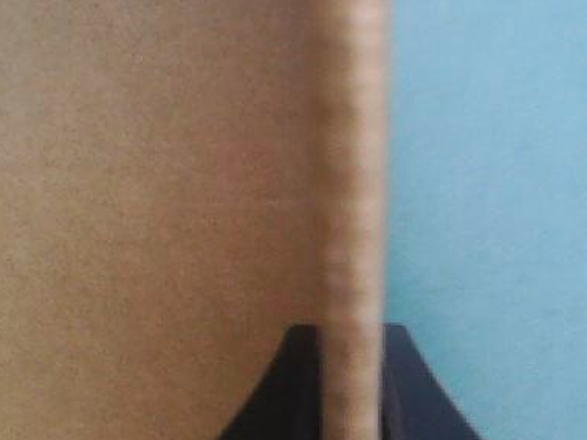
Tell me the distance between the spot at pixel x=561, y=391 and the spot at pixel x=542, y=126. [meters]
It's about 0.108 m.
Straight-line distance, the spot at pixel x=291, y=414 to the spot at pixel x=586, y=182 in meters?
They're about 0.252 m apart.
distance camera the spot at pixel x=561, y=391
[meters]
The camera is 0.307 m from the spot at pixel x=561, y=391.
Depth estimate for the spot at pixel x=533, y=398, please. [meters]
I'd estimate 0.308 m.
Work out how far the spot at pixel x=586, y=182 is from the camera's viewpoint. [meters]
Roughly 0.310 m.
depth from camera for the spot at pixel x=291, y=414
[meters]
About 0.092 m.
